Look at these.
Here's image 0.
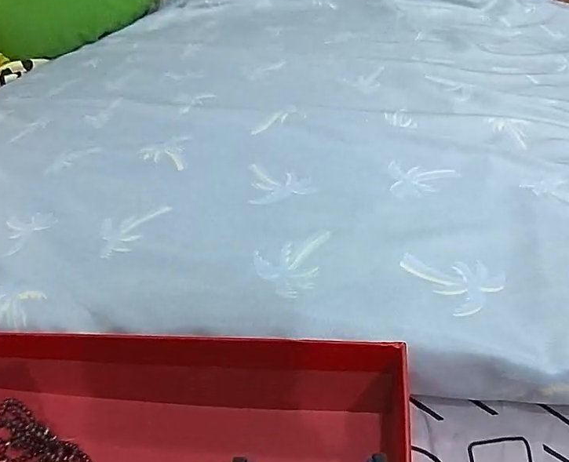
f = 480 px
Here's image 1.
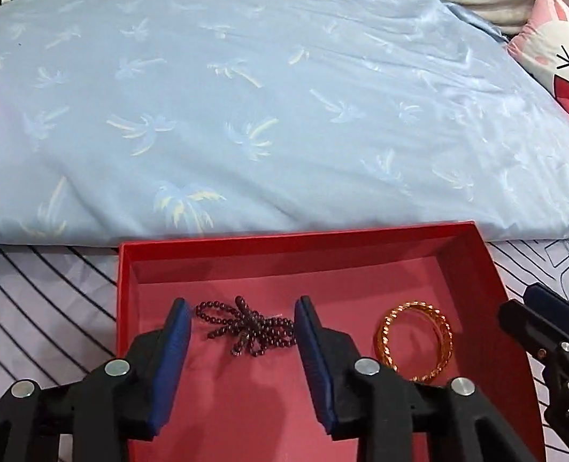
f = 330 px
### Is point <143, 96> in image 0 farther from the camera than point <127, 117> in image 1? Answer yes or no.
Yes.

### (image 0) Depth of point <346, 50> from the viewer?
About 50.3 cm.

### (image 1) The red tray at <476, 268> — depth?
About 21.5 cm.

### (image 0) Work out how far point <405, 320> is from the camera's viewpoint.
About 20.3 cm.

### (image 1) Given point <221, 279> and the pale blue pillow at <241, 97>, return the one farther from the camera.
The pale blue pillow at <241, 97>.

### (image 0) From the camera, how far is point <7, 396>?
About 22.9 cm.

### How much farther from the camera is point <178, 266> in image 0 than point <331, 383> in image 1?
17.1 cm.

